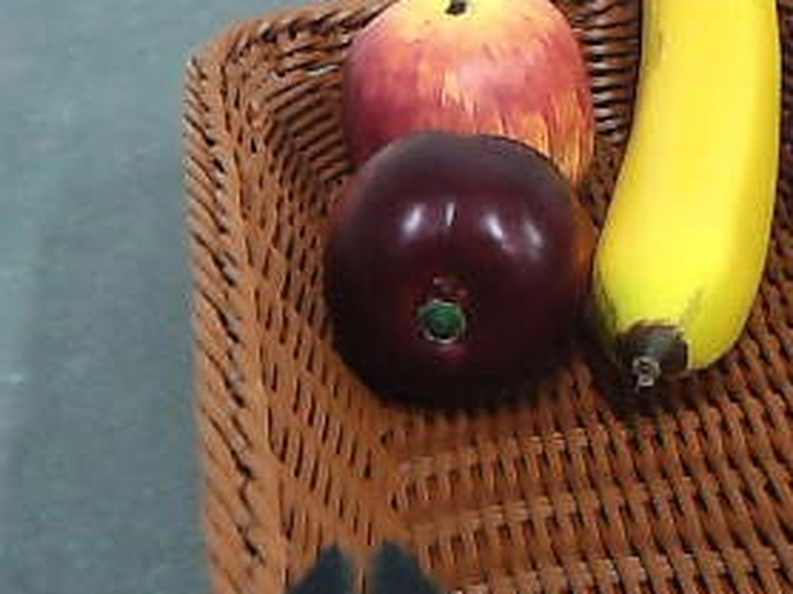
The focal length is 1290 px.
How wide is the dark maroon round fruit where the fingers would close on it?
A) 9 centimetres
B) 6 centimetres
C) 13 centimetres
Answer: B
The red apple @ (466, 55) is how far from the banana @ (680, 249)?
A) 16 centimetres
B) 8 centimetres
Answer: B
I want to know how far the red apple @ (466, 55) is from the camera.
A) 34 centimetres
B) 19 centimetres
Answer: A
